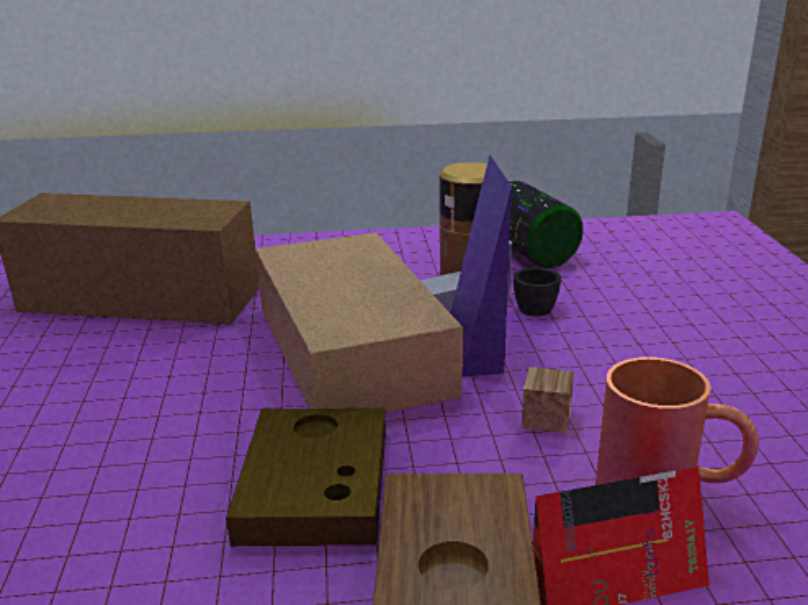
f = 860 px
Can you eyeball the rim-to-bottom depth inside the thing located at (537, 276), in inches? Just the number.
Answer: 1.1
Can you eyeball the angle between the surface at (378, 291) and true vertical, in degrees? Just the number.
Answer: 90
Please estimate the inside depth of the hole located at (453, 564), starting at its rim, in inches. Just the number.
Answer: 0.4
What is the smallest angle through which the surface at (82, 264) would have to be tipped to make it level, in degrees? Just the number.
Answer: 90
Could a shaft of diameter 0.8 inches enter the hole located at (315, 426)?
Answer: yes
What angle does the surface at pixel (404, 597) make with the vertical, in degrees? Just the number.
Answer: 90
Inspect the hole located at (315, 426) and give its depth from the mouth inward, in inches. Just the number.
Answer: 0.2
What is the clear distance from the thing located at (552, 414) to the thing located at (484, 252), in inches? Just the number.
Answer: 2.2
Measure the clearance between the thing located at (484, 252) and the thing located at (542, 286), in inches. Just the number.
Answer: 1.7
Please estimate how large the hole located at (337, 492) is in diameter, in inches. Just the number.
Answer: 0.7
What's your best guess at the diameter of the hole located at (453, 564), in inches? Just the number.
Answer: 1.6
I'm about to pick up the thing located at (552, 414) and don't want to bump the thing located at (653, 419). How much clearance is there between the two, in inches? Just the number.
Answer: 2.0
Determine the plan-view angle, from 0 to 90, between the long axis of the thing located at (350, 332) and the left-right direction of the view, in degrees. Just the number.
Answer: 71
